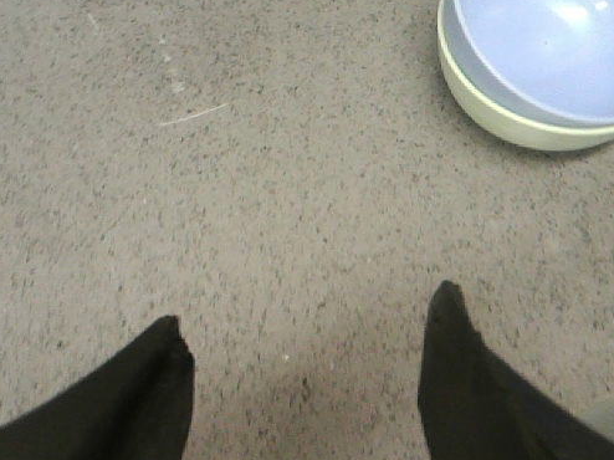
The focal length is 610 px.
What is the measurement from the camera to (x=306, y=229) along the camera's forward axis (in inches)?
13.42

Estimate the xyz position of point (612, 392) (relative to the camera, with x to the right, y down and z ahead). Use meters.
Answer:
(0.152, 0.081, 0.303)

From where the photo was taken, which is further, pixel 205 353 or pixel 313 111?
pixel 313 111

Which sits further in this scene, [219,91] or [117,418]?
[219,91]

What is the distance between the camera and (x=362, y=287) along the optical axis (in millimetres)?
327

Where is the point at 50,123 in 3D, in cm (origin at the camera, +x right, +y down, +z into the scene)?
(-15.4, -6.4, 37.2)

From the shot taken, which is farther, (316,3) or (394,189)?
(316,3)

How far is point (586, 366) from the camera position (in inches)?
12.13

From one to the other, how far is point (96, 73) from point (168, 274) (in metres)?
0.144

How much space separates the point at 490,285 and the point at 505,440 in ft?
0.824

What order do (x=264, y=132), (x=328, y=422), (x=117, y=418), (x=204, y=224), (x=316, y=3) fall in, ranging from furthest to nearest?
(x=316, y=3)
(x=264, y=132)
(x=204, y=224)
(x=328, y=422)
(x=117, y=418)

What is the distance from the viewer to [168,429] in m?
0.101

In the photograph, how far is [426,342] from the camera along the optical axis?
12.3 cm

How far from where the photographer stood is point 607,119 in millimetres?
289

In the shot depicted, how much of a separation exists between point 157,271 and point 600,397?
0.777ft

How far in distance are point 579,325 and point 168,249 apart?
0.223 meters

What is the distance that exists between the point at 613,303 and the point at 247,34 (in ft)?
0.884

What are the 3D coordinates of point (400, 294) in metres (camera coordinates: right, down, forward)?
(0.050, 0.034, 0.325)

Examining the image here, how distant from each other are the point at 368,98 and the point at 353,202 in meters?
0.071

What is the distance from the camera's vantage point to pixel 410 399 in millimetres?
304

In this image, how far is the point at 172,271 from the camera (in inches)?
13.11

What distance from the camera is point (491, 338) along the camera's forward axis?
314 millimetres

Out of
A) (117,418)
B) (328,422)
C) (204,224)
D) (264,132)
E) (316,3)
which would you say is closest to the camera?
(117,418)
